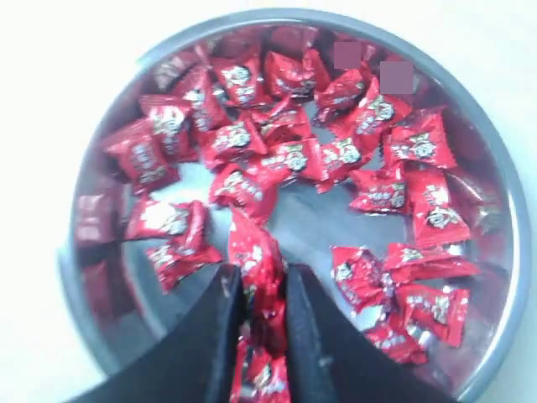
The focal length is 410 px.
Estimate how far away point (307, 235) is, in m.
0.24
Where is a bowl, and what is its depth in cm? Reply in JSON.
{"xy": [123, 314], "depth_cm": 21.8}
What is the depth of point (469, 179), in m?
0.23
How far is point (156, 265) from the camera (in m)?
0.22
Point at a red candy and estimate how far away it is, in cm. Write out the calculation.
Location: (236, 188)
Edges: (214, 179), (273, 208)
Size in pixels = √((273 - 214)² + (208 - 179)²) = 66 px
Actual size ≈ 3.8 cm
Depth = focal length × actual size / size in pixels = 410 × 3.8 / 66 = 23.6 cm
